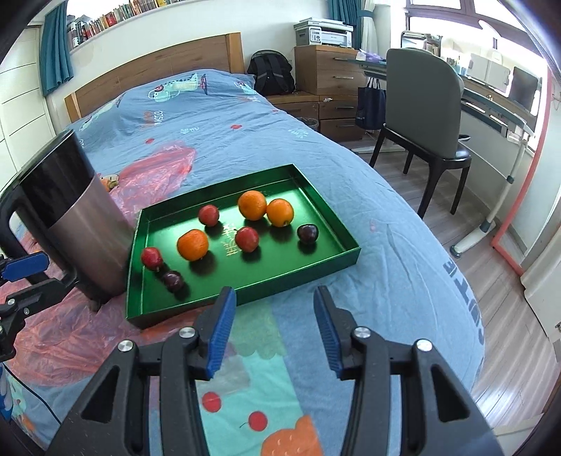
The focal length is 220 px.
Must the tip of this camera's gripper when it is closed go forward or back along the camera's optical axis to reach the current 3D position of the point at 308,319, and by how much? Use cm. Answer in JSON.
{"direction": "forward", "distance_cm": 9.0}

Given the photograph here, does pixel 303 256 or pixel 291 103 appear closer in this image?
pixel 303 256

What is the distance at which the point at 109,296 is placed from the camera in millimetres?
246

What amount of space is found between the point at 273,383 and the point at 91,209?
0.945ft

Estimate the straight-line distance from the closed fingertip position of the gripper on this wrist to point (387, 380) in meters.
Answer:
0.088

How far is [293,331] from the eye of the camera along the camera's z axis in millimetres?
212

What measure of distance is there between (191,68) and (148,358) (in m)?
1.829

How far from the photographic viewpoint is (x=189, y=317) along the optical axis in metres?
0.212

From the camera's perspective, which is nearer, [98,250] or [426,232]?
[98,250]

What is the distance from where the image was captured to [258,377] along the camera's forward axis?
181 mm

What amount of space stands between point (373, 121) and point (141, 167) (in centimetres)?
153.5

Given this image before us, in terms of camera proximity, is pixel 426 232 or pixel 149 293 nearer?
pixel 149 293

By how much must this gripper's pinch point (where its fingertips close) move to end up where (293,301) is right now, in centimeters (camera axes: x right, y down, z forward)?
(2.1, 3.8, 10.7)

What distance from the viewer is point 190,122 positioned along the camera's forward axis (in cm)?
78.8

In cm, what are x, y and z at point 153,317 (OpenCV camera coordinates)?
(-14.0, 9.5, 20.8)

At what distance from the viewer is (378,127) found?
4.464 ft

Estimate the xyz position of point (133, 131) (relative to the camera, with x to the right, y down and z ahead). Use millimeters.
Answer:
(-725, -537, 837)

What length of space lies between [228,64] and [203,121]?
38.66 inches

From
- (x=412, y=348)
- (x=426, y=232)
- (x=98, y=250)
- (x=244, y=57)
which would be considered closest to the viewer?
(x=412, y=348)

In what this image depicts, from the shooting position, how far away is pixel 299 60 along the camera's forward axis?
4.374 ft

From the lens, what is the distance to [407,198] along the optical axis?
1.123m

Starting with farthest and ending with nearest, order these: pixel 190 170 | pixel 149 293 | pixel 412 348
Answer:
pixel 190 170 → pixel 149 293 → pixel 412 348

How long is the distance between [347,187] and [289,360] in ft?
0.951

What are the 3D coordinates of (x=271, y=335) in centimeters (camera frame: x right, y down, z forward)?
(-0.3, 10.5, 21.0)

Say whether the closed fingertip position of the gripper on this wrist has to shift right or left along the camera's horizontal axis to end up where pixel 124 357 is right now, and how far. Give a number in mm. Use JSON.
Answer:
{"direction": "left", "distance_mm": 56}

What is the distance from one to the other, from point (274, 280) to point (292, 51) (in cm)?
195.9

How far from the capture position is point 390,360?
63 millimetres
